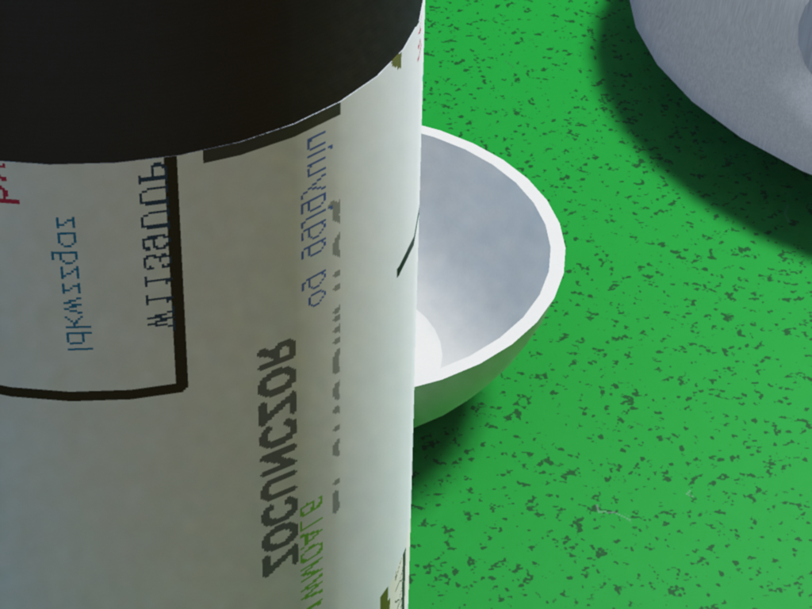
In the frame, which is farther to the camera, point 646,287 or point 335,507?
point 646,287

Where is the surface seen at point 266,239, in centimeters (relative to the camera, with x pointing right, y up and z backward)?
(-1.7, 0.8, -27.7)

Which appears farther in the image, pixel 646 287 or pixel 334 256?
pixel 646 287

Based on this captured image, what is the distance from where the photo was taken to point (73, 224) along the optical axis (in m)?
0.27

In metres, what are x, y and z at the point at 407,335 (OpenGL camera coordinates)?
(0.000, -0.004, -0.318)

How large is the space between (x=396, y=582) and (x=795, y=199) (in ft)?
0.75

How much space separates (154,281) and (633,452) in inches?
8.11

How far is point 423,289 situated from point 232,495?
200mm

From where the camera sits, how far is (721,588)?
1.405 ft

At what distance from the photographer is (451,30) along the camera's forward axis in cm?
60.1

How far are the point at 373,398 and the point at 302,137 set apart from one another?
5.2cm

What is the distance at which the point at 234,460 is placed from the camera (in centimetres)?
29.5

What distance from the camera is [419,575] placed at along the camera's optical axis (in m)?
0.43

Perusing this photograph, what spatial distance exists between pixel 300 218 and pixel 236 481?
4.0 cm

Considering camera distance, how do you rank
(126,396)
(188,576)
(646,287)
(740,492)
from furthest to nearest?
(646,287) → (740,492) → (188,576) → (126,396)

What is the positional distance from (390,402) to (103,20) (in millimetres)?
87

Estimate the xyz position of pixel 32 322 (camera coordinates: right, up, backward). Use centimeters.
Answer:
(-4.6, -0.2, -27.5)

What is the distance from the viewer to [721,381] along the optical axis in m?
0.48

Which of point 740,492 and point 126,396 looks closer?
point 126,396

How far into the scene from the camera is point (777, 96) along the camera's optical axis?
1.822 ft

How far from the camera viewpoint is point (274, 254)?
279mm

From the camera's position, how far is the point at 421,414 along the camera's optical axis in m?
0.43

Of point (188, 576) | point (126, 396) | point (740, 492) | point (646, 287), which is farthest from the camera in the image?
point (646, 287)
